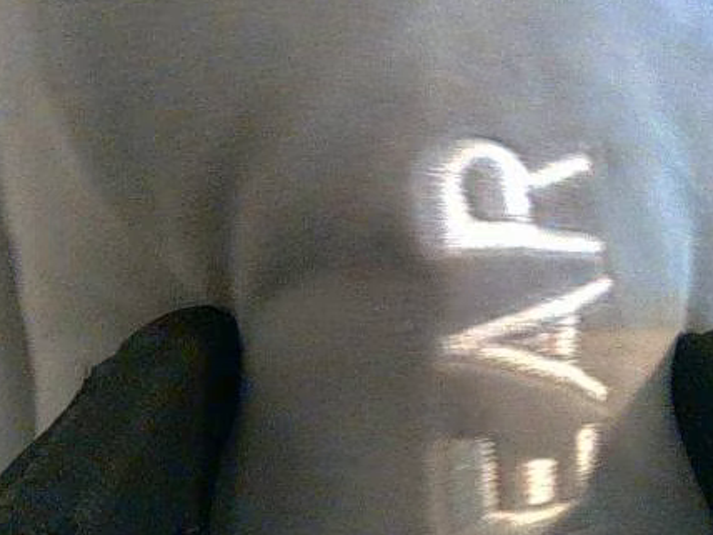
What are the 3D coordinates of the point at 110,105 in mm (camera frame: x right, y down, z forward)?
(-29, -19, 85)

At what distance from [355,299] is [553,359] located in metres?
0.03

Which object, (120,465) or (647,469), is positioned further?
(647,469)

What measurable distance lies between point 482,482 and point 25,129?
78mm

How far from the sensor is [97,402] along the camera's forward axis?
7.2 centimetres

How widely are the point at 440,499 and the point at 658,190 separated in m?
0.06

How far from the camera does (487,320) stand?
0.08m

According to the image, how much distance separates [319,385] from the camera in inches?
3.25

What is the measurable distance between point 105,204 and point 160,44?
0.02 metres

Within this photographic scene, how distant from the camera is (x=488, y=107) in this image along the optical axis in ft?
0.29

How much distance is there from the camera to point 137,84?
8.4 cm

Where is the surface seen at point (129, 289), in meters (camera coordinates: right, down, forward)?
(-0.033, 0.003, 0.101)

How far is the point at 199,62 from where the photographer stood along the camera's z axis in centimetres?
8.6

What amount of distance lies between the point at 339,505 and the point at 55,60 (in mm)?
67

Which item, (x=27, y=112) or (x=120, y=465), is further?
(x=27, y=112)

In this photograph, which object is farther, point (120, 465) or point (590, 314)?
point (590, 314)

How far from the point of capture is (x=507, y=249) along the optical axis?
0.08 m

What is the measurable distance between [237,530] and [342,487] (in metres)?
0.02

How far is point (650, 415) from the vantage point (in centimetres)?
9.1

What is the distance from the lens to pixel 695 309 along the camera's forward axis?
0.10 m

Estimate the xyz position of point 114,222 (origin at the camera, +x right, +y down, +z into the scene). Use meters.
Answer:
(-0.033, -0.006, 0.098)
